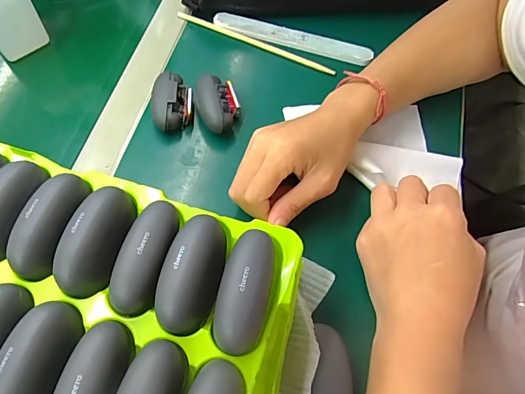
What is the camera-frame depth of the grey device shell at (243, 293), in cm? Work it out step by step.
Edge pixels: (256, 229), (232, 355)
Physical span parallel to the image plane ≈ 6.9 cm
Apparent span = sqrt((256 - 232)^2 + (355 - 229)^2) = 128 px
Focal length ≈ 390 px
Depth = focal length * physical span / apparent span = 390 * 6.9 / 128 = 21.0 cm
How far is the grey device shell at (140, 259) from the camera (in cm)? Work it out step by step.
Edge pixels: (163, 200), (123, 316)
Physical span parallel to the image plane ≈ 7.0 cm
Apparent span = sqrt((163 - 123)^2 + (316 - 200)^2) = 123 px
Depth = focal length * physical span / apparent span = 390 * 7.0 / 123 = 22.2 cm
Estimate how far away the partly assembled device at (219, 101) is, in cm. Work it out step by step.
Edge pixels: (217, 76), (217, 135)
Physical span parallel to the image plane ≈ 5.6 cm
Apparent span = 135 - 76 = 59 px
Depth = focal length * physical span / apparent span = 390 * 5.6 / 59 = 37.0 cm
